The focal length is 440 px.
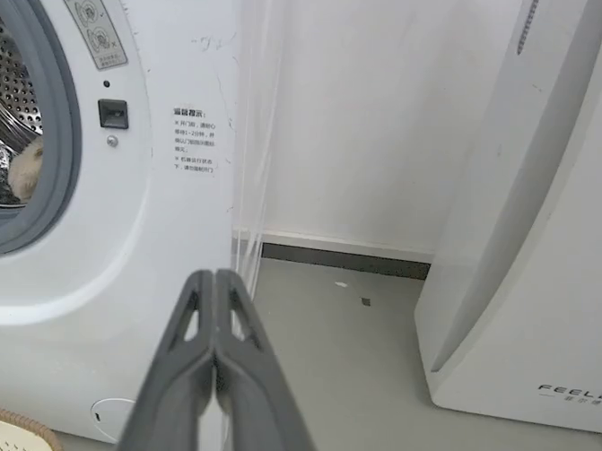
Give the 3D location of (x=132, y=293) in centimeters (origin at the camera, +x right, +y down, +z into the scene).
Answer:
(-15.8, 6.4, 39.2)

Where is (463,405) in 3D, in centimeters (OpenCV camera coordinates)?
(24.3, 27.5, 71.0)

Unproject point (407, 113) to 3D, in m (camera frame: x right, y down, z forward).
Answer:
(0.176, -0.190, 0.820)

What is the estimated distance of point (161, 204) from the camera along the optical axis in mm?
341

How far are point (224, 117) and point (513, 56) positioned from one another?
430 mm

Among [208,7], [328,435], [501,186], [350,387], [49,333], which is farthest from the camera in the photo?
[350,387]

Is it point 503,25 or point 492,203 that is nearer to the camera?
point 492,203

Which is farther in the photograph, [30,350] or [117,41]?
[30,350]

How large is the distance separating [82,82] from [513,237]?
50.5 cm

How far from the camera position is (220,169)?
326 millimetres

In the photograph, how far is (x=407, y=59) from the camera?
0.778m

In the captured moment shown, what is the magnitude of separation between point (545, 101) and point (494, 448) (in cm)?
48.4

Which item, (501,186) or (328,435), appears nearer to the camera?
(501,186)

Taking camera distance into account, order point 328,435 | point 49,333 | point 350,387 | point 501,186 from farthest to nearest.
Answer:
point 350,387, point 328,435, point 501,186, point 49,333

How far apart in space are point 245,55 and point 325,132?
552 millimetres

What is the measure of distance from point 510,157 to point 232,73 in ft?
1.279

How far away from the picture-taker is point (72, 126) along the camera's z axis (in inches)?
13.06

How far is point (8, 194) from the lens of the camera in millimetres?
562

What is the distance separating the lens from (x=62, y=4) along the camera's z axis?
0.287 meters

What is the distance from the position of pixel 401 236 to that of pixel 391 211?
0.202 feet

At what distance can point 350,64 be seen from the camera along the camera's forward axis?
30.85 inches

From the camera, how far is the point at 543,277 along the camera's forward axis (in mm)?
554

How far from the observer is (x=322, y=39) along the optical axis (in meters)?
0.764
